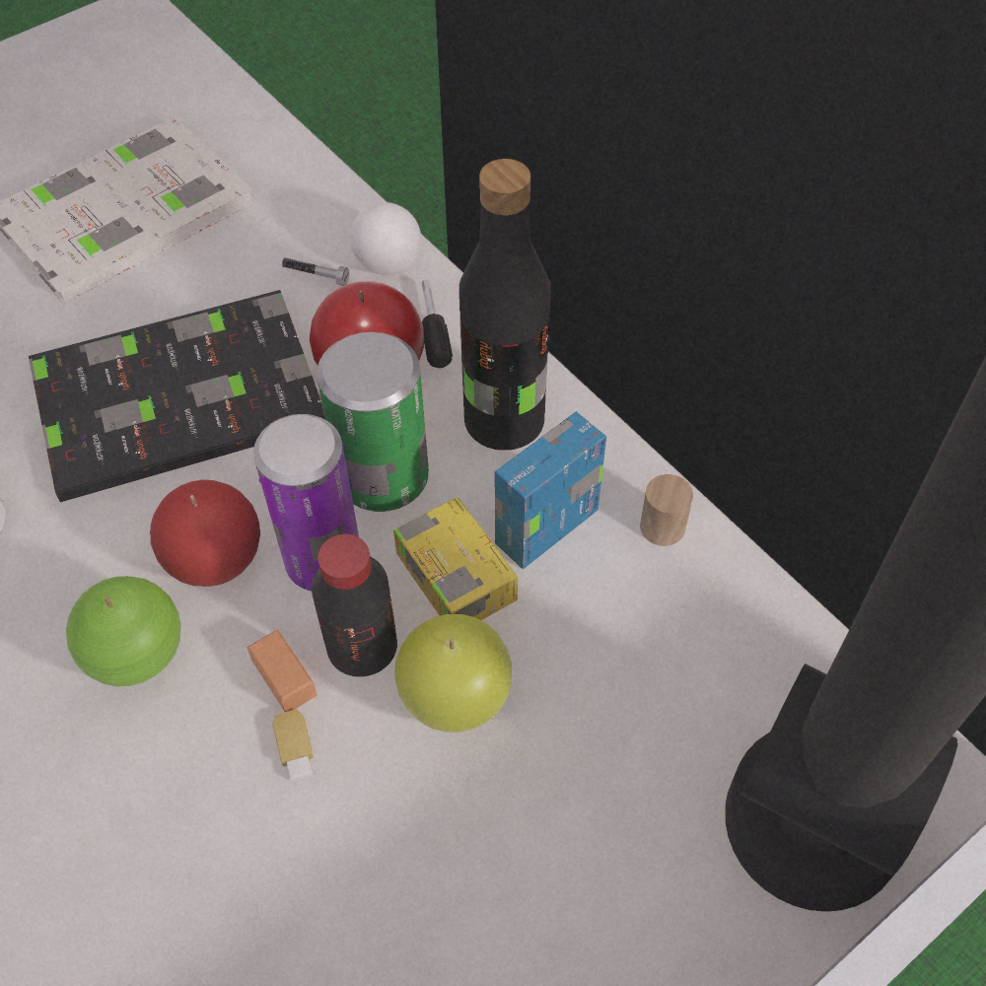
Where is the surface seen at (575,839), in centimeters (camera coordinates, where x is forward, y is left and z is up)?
(72.6, -4.9, -20.7)

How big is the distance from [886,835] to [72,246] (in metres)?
0.758

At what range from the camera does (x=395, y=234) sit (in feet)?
3.108

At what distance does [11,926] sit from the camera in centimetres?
69.9

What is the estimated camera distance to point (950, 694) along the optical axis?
0.483 metres

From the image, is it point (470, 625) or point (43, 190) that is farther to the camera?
point (43, 190)

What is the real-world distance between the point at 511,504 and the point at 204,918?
0.308 metres

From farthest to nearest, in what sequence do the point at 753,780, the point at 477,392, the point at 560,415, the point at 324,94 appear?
the point at 324,94 > the point at 560,415 > the point at 477,392 > the point at 753,780

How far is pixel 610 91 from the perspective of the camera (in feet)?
4.306

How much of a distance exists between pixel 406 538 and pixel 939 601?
434 mm

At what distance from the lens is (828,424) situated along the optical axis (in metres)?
1.313

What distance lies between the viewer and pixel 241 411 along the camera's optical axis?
0.897 meters

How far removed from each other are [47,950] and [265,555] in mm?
279

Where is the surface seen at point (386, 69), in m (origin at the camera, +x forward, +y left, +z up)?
(2.475, 0.218, 0.861)

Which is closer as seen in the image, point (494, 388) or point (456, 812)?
point (456, 812)

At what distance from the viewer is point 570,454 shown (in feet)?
2.554

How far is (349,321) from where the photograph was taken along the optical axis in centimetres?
86.1
